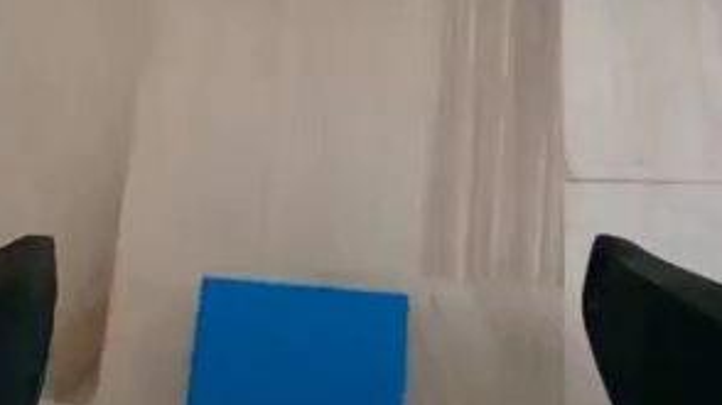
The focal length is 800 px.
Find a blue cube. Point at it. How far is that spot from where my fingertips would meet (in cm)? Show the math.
Where the fingertips would meet: pixel (328, 264), depth ≈ 10.9 cm
Blue cube: pixel (300, 379), depth ≈ 13.9 cm
Ahead = object depth - fingertip depth = 13.9 - 10.9 = 3.0 cm
Right of the fingertips ≈ -0.2 cm
Down from the fingertips ≈ 2.5 cm
Distance = √(ahead² + right² + down²) = √(3.0² + (-0.2)² + 2.5²) = 3.9 cm
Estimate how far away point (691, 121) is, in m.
0.15
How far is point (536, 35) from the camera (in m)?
0.16
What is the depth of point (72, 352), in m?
0.17
